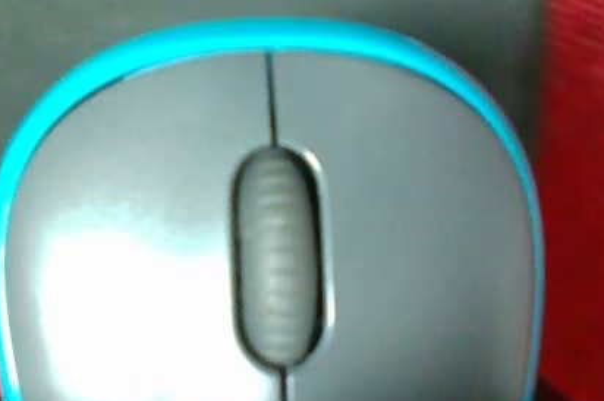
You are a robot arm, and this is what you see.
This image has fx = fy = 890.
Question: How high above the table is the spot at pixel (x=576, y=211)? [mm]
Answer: 0 millimeters.

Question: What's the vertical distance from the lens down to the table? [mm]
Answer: 186 millimeters.

